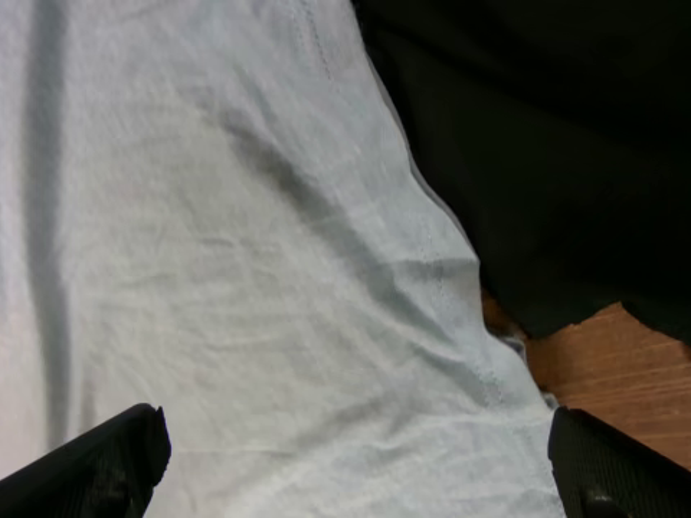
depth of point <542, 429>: 7.7 inches
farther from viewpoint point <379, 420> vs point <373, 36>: point <379, 420>
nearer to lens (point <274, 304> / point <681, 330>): point <681, 330>
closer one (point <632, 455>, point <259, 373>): point <632, 455>
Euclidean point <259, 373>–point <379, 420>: 2.5 inches
